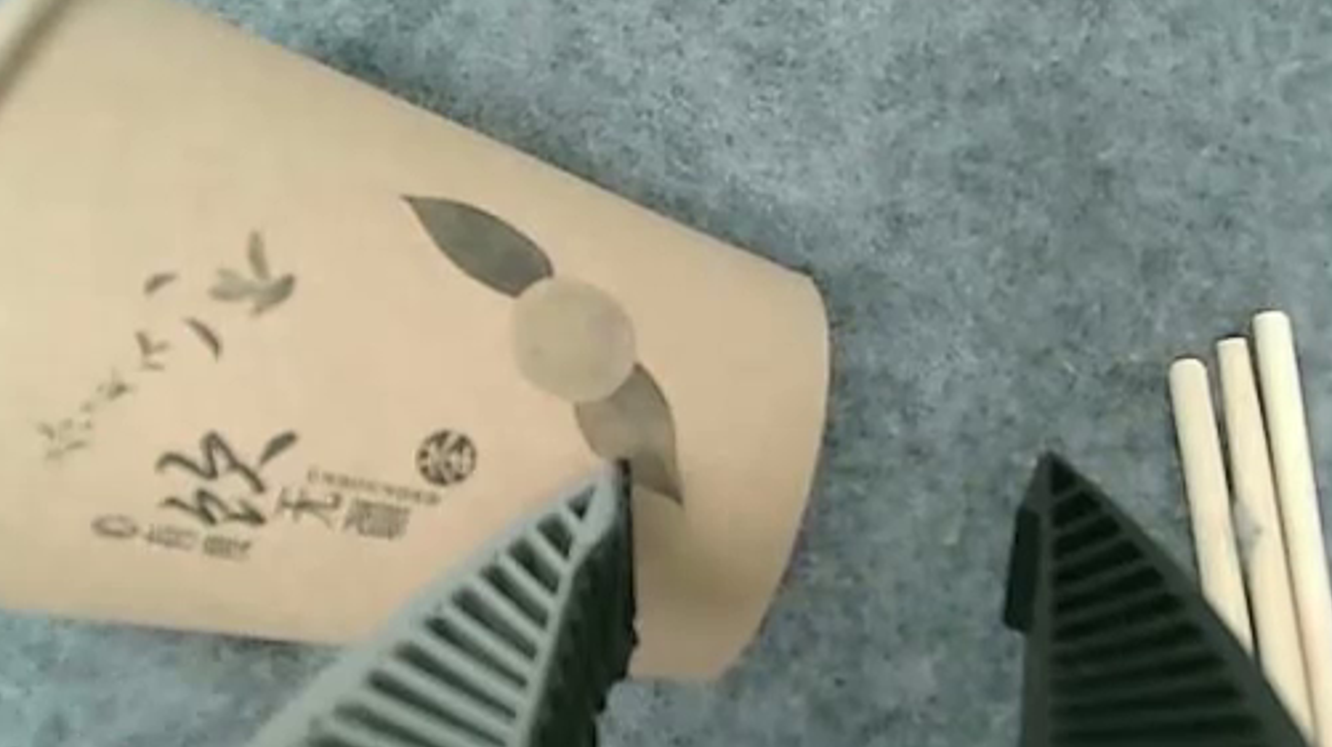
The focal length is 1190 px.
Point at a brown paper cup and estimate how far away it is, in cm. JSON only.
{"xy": [267, 330], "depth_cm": 12.0}
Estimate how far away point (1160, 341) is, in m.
0.201
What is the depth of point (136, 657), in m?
0.166
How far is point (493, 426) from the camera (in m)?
0.131
